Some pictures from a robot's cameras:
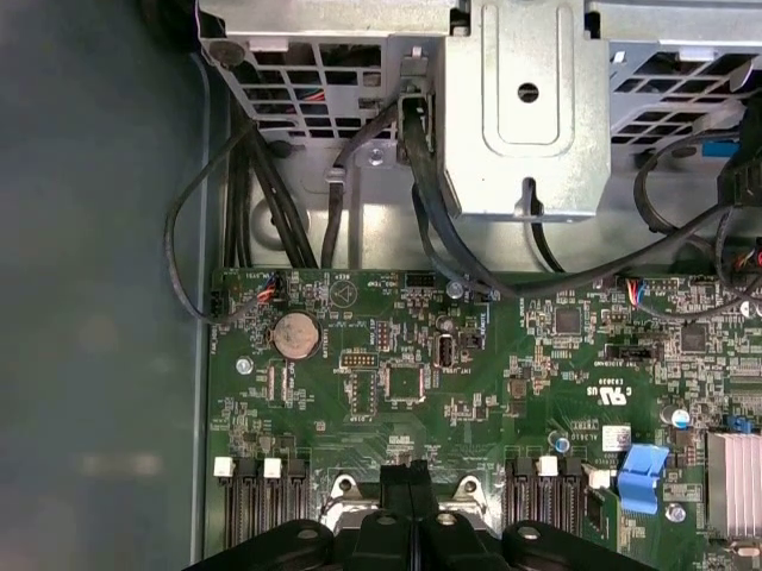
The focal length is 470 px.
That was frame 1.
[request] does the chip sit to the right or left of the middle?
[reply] Right
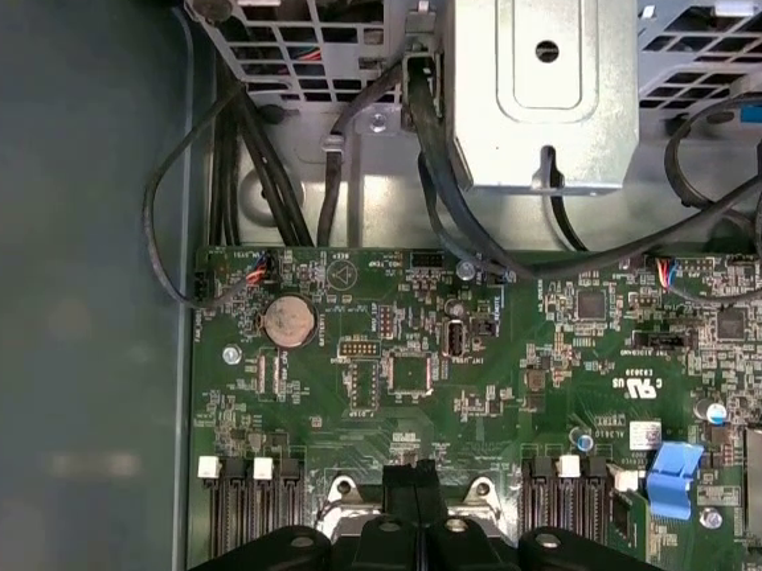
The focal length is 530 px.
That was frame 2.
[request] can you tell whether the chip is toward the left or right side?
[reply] Right
